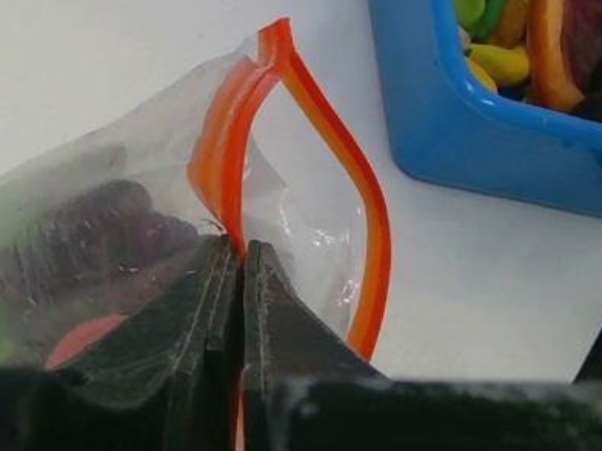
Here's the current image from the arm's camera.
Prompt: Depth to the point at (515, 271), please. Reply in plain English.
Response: In camera coordinates, the point at (515, 271) has a depth of 20.9 in.

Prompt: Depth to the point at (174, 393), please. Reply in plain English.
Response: In camera coordinates, the point at (174, 393) has a depth of 2.7 in.

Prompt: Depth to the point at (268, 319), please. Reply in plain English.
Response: In camera coordinates, the point at (268, 319) has a depth of 3.8 in.

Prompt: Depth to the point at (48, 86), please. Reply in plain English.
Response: In camera coordinates, the point at (48, 86) has a depth of 17.3 in.

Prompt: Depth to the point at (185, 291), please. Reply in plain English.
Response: In camera coordinates, the point at (185, 291) has a depth of 4.3 in.

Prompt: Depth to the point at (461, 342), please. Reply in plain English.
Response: In camera coordinates, the point at (461, 342) has a depth of 18.8 in.

